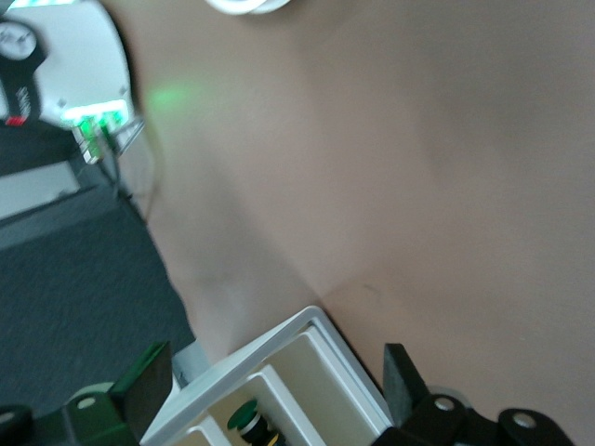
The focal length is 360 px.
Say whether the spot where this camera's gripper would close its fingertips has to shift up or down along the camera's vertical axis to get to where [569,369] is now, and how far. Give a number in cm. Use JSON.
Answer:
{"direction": "down", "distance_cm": 2.9}

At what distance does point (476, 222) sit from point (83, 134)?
21.32 inches

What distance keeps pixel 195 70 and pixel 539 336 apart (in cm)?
39.2

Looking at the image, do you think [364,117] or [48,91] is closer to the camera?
[364,117]

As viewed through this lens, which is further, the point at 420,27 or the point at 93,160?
the point at 93,160

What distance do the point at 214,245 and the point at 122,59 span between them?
0.274m

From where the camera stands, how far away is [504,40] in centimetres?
18.6

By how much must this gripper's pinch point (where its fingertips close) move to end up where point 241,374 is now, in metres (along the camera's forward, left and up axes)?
(0.149, 0.041, -0.067)

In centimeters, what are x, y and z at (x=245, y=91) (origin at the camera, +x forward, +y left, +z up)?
(34.2, 5.2, 12.9)

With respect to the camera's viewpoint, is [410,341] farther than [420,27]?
Yes

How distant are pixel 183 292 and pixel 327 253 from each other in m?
0.437

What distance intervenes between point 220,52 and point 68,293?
2.487 metres

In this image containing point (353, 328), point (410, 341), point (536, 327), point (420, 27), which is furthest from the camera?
point (353, 328)

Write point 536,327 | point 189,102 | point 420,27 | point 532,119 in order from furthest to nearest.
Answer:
1. point 189,102
2. point 536,327
3. point 420,27
4. point 532,119

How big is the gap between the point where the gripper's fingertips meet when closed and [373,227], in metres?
0.162

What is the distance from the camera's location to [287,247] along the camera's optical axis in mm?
393

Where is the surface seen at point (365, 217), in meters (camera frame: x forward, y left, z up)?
(0.299, -0.054, 0.008)

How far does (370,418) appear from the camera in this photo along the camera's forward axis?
363 millimetres

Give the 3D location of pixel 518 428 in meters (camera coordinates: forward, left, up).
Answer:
(0.093, -0.057, -0.053)

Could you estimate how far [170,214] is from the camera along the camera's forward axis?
592 millimetres

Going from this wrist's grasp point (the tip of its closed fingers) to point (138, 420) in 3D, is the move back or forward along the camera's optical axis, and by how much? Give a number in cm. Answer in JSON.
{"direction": "back", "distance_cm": 4.5}

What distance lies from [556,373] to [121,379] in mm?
260

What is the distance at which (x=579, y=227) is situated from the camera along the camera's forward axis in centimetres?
19.4

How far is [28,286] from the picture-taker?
218.0cm

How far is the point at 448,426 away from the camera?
0.095m

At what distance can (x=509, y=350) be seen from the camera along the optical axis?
252 millimetres

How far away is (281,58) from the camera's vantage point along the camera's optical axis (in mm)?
295
